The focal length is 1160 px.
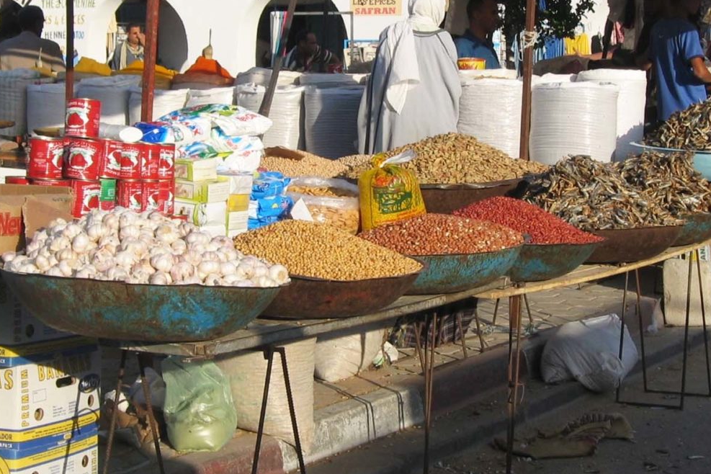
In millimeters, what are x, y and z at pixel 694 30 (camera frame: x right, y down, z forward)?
(2558, -1559, 8739)

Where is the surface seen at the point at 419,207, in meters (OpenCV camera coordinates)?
(0.28, -0.13, 5.03)

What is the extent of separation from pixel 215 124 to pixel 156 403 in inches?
46.1

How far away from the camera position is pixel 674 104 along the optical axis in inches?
345

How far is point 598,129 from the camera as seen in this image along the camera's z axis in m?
7.36

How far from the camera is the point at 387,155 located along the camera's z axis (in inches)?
240

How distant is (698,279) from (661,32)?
92.9 inches

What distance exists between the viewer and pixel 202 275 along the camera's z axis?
10.9ft

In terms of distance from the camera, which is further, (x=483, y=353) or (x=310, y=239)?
(x=483, y=353)

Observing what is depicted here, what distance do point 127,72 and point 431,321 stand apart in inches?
204

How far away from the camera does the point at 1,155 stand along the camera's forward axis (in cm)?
548

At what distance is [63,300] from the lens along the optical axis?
3.28 metres

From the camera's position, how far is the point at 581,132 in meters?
7.34

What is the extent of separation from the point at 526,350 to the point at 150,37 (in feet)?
9.52

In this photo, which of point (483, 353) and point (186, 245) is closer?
point (186, 245)

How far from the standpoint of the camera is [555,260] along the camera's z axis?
475 cm

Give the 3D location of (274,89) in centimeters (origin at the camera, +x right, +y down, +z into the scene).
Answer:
(-55, -100, 788)

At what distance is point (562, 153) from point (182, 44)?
16.3 metres

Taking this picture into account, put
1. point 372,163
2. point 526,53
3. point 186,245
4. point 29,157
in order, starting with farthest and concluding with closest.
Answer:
point 526,53 → point 372,163 → point 29,157 → point 186,245

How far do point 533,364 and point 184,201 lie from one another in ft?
9.43

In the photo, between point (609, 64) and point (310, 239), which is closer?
point (310, 239)

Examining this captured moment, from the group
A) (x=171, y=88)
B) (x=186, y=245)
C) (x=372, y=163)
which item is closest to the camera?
(x=186, y=245)

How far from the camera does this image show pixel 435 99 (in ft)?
23.2
